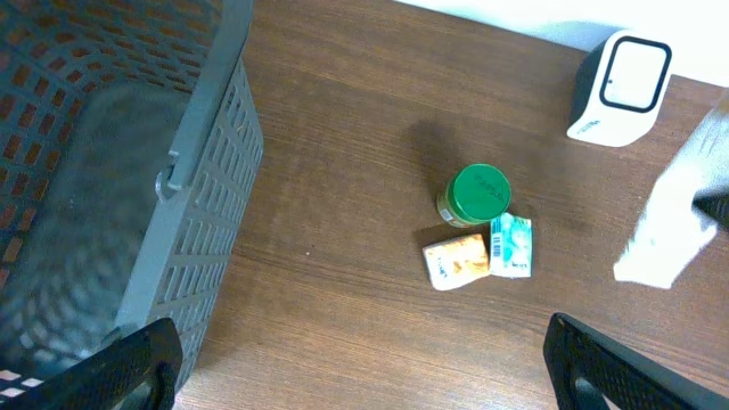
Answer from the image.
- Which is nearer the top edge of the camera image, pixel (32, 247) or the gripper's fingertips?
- Pixel (32, 247).
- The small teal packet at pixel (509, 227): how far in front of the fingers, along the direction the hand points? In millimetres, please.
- About 330 mm.
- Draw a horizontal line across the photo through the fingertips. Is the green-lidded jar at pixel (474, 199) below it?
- No.
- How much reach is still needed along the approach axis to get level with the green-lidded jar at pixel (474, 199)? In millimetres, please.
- About 310 mm.
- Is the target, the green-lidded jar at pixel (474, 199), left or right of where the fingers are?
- Right.
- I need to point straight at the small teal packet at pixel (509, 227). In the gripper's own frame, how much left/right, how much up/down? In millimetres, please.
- Right: 178 mm; down: 153 mm.
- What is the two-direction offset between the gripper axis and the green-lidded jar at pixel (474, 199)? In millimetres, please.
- Right: 123 mm; down: 106 mm.
